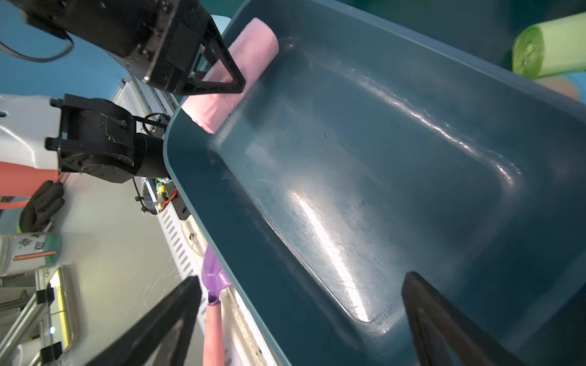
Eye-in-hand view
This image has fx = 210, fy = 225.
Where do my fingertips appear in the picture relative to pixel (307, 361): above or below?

Above

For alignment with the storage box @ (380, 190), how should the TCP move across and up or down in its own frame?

Right 88 mm / down 23 mm

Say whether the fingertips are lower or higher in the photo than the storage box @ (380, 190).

Lower

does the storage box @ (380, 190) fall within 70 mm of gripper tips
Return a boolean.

False

